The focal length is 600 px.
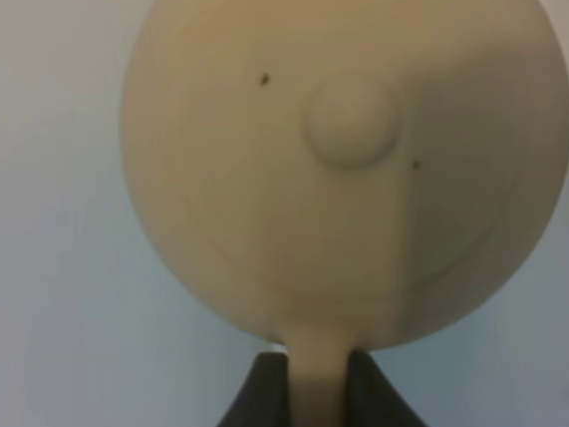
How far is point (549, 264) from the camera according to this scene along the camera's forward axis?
182mm

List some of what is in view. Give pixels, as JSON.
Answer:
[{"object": "lid knob", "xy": [350, 124]}]

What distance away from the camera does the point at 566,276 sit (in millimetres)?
180

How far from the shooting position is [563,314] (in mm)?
182

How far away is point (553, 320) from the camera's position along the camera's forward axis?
18.4cm

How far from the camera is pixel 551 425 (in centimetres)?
18.6

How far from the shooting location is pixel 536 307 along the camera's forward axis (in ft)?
0.609

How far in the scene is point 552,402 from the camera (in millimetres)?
186

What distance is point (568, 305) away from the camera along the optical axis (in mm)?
181

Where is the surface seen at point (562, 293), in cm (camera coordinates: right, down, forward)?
(8.3, 2.4, 18.1)
